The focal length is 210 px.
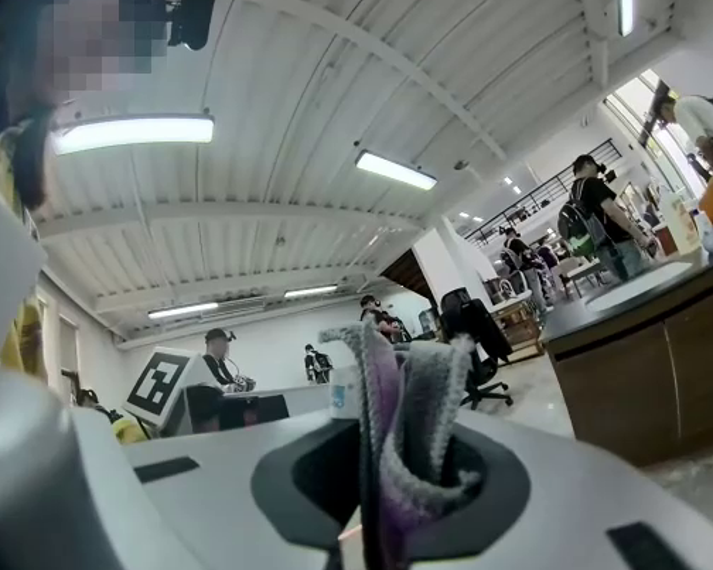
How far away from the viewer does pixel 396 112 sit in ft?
5.727

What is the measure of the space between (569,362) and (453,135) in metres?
2.732

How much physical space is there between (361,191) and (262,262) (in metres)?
1.952

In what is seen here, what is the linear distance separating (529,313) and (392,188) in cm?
255.5

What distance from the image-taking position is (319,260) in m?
4.141

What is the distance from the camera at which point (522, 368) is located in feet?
6.253

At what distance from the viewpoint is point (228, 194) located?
2.055 metres

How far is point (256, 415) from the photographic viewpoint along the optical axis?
0.150 metres

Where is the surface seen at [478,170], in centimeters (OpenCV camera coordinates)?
(186.3, -185.9, 281.3)

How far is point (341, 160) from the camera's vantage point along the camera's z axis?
2163mm

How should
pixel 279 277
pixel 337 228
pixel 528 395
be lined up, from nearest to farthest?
pixel 528 395, pixel 337 228, pixel 279 277

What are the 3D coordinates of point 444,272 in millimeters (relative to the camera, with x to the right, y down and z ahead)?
(1798, -275, 4113)

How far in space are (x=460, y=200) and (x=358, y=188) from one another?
69.59 inches

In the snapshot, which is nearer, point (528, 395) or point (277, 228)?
point (528, 395)

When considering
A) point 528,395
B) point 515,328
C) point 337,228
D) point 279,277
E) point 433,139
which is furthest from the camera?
point 279,277

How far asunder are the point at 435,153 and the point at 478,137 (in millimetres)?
603

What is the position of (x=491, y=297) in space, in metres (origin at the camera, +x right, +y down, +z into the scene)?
(2.492, 0.220, 3.457)

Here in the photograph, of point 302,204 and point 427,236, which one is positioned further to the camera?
point 427,236

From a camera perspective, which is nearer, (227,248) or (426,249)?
(227,248)

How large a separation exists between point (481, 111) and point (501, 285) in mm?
2500

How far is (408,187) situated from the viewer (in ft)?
9.608

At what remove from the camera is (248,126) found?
1.484 m

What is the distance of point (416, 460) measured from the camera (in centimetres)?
6.2
